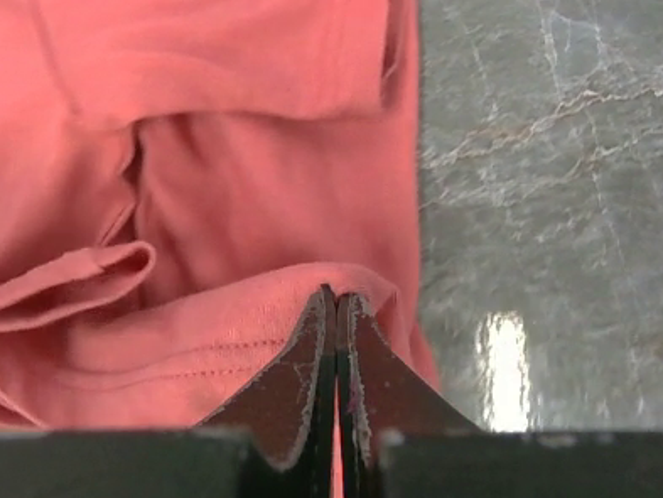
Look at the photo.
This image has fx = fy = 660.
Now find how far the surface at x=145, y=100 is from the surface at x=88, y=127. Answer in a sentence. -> From the surface at x=88, y=127 to the surface at x=145, y=100 it is 2.1 cm.
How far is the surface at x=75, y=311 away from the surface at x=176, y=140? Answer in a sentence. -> The estimated distance from the surface at x=176, y=140 to the surface at x=75, y=311 is 6.2 cm.
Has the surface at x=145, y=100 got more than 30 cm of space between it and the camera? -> No
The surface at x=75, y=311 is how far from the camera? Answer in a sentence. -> The distance from the camera to the surface at x=75, y=311 is 18.3 cm.
